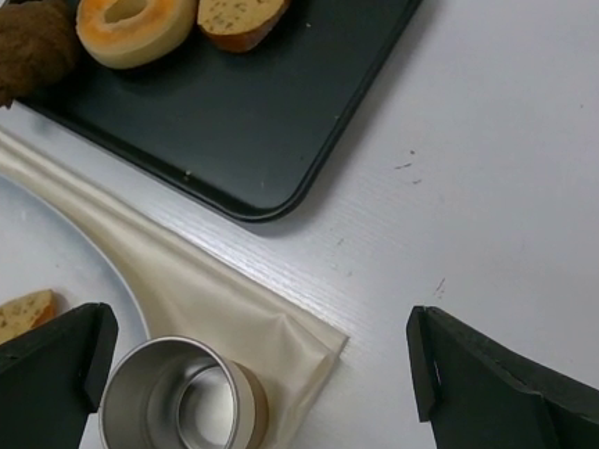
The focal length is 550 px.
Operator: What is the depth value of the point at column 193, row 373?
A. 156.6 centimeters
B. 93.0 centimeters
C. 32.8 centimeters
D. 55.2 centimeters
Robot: C
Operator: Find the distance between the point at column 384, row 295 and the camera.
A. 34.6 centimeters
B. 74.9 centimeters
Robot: A
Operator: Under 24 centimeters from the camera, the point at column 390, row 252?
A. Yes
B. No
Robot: B
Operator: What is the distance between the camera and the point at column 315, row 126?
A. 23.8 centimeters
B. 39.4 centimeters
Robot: B
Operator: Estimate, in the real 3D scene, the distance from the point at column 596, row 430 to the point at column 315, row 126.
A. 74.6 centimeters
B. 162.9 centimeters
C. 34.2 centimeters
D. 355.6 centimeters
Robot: C
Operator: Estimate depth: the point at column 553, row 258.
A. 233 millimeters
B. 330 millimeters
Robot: B
